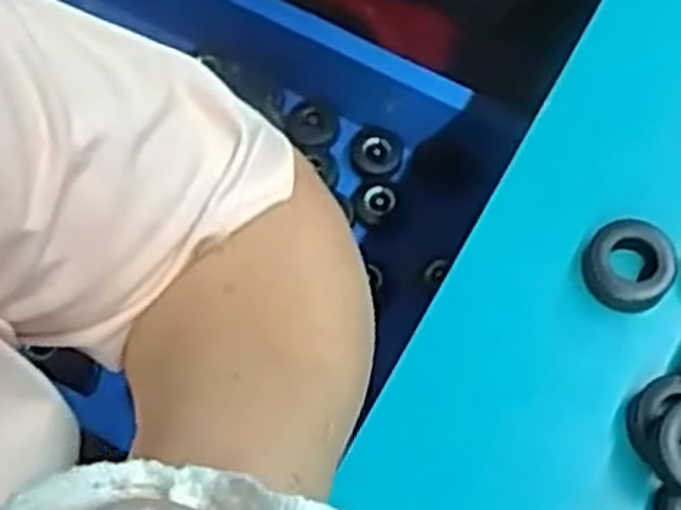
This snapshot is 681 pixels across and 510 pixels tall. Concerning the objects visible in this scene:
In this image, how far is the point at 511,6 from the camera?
2.523ft

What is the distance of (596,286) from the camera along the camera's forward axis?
1.299 feet

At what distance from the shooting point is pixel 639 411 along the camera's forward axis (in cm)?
37.5

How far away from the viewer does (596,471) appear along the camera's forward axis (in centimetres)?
39.0
